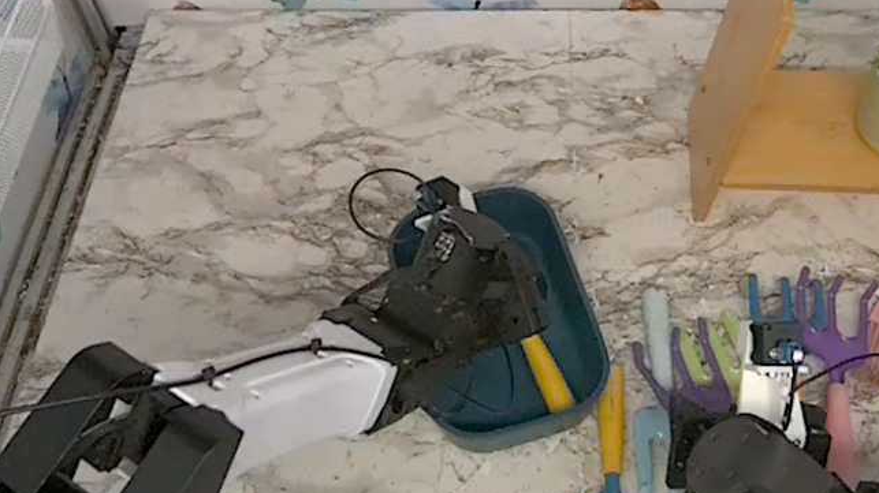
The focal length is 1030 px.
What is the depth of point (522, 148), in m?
1.124
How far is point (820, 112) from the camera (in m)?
1.051
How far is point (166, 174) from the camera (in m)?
1.099
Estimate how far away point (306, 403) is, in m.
0.577
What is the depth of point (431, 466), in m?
0.904
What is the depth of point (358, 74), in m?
1.191
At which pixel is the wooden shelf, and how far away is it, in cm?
(758, 126), 104.7 cm
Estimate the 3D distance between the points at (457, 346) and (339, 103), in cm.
48.2
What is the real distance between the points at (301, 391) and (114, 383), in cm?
11.1
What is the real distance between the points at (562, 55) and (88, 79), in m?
0.577
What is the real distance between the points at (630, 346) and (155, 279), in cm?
47.2
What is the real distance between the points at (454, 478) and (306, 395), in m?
0.358
